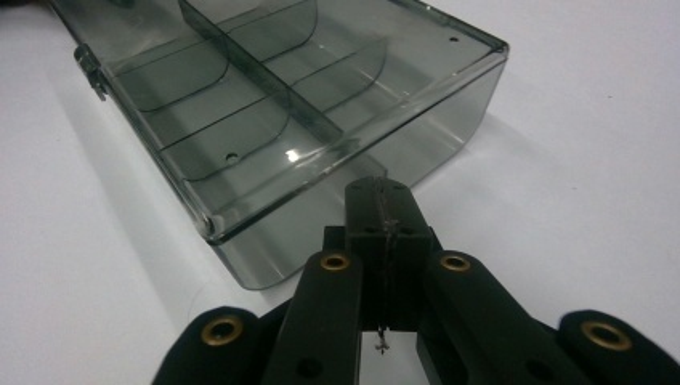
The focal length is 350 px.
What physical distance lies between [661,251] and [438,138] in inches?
3.67

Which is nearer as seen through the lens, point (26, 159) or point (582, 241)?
point (582, 241)

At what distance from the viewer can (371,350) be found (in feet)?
0.356

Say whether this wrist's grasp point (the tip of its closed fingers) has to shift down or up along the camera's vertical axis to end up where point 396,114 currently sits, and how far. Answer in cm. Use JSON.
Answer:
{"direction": "up", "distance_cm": 3.1}

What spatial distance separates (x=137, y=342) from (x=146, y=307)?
12mm

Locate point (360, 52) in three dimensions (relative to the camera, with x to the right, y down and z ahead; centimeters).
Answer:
(1.2, -8.0, 19.9)

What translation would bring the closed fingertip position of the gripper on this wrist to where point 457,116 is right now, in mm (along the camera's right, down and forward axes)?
(37, -36, 22)

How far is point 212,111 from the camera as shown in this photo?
0.180 metres

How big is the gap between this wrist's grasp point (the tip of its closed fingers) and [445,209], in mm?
46

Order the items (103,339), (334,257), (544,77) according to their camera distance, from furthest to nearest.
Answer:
(544,77), (103,339), (334,257)

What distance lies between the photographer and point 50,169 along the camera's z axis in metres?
0.162

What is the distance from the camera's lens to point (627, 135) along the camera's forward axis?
167mm

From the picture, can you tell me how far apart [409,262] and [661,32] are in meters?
0.267

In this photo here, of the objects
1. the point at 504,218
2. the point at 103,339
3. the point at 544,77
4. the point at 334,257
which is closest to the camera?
the point at 334,257

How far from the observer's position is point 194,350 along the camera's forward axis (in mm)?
52

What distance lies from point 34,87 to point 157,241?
5.72 inches

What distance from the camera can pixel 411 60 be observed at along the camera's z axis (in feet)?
0.554

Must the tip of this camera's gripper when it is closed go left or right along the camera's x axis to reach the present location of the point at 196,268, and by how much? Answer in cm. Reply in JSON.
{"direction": "left", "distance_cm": 6.3}

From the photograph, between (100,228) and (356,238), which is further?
(100,228)

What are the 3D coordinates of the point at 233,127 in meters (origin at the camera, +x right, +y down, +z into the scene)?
(-0.052, -0.032, 0.172)

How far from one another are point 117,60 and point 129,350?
0.571ft

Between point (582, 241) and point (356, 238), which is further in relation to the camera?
point (582, 241)

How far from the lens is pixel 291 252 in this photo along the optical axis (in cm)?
11.5

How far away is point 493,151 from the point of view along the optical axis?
162 mm

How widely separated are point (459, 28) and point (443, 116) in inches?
1.63

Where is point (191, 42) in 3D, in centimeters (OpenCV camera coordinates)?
(-9.0, -9.1, 21.0)

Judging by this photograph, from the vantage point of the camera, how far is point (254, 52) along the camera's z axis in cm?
20.7
